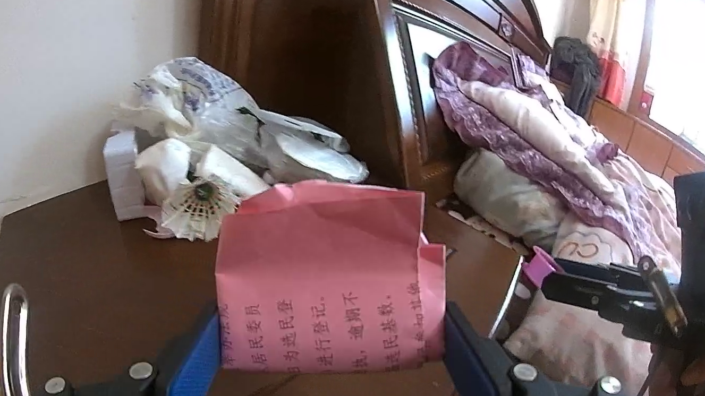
### Gust hitting the shuttlecock at <200, 208> on its centre-facing side: would it move left or right in the photo?
Left

### If y increases upward from the bottom of the image, is the y of the shuttlecock at <200, 208> minus the y of the brown nightstand at <105, 280> negative or positive?
Positive

